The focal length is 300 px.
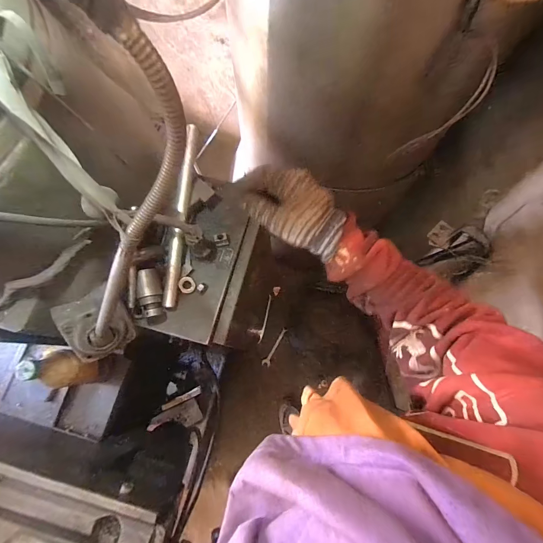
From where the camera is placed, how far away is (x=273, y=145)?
2.352 feet

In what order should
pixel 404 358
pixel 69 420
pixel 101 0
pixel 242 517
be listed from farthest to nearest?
pixel 69 420 > pixel 404 358 > pixel 242 517 > pixel 101 0

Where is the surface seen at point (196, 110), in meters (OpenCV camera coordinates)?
(-0.363, -0.782, 1.484)

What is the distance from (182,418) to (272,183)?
41.78 inches

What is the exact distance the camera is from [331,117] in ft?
2.15

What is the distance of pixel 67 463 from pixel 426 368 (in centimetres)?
68.1

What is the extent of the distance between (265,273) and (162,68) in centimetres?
128.4

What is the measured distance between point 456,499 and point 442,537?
0.02 m

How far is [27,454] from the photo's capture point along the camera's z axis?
1.839 ft

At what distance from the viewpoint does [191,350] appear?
124.2cm

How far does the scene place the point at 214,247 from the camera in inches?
22.87

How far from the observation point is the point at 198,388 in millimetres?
1178

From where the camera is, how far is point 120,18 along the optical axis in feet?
0.47

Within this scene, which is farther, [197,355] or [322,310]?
[322,310]

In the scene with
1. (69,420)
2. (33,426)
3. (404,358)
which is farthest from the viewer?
(69,420)

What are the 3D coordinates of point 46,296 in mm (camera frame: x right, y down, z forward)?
(-310, 34, 421)

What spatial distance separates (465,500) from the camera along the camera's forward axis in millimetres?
168

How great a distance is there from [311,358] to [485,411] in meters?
1.10

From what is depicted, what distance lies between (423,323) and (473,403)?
10.4 centimetres

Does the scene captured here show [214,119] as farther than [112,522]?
Yes

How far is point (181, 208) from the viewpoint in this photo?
0.54 metres

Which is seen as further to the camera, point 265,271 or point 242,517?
point 265,271

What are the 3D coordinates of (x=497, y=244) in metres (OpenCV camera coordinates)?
(0.493, -0.059, 0.664)
